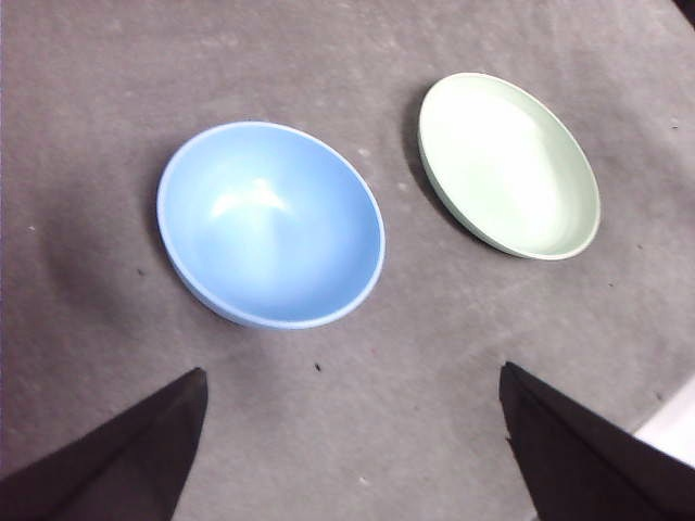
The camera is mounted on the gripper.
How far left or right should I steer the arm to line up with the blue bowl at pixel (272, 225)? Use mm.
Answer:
59 to the left
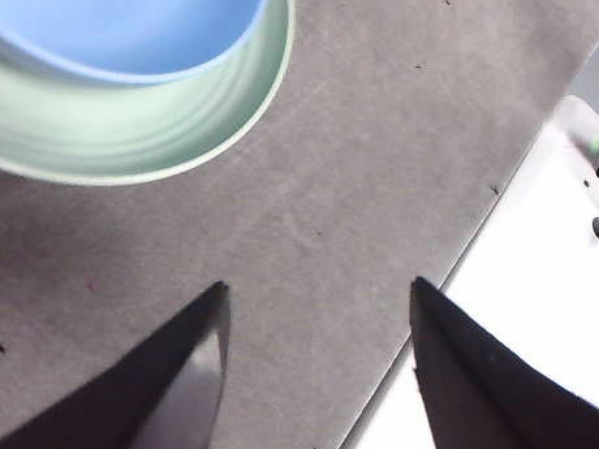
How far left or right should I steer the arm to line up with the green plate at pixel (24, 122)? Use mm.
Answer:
127 to the left
